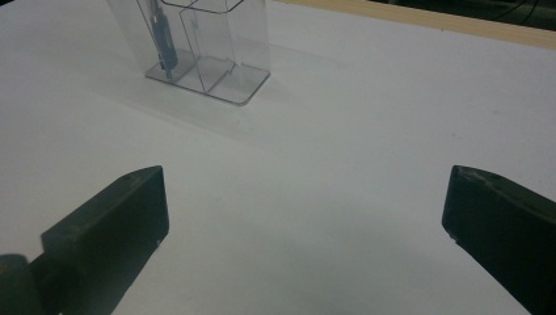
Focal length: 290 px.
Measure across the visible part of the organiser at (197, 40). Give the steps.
Actual span: about 13.1 cm
Edges: (134, 52), (268, 52)
Span in pixels = 268 - 134 = 134 px
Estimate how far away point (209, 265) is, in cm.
17.4
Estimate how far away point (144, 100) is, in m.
0.28
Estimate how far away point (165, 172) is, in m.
0.22
